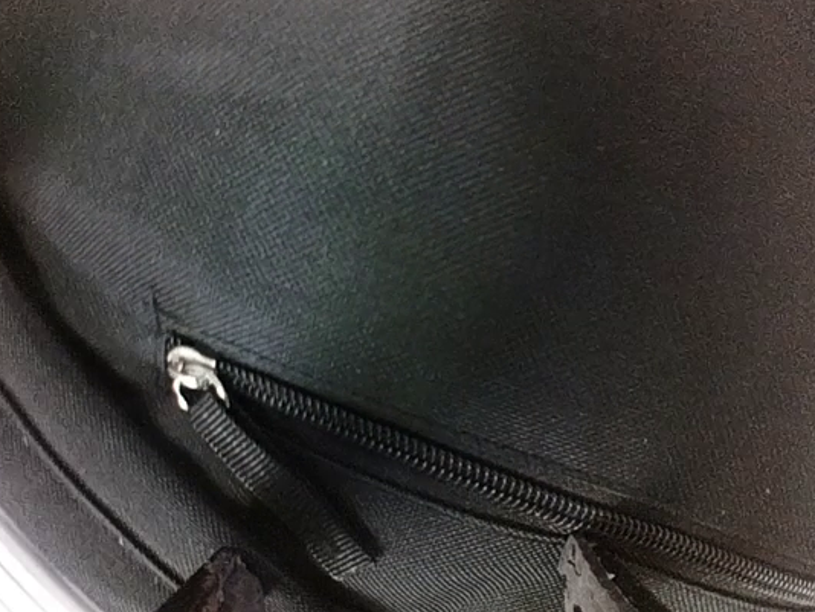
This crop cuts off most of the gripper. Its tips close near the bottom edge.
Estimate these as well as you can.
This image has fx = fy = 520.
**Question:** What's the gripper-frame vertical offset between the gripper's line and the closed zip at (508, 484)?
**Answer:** 2.4 centimeters up in the wrist view.

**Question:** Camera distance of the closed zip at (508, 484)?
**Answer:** 8.6 centimeters.

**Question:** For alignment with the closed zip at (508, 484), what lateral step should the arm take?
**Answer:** 1.3 centimeters right, roughly.

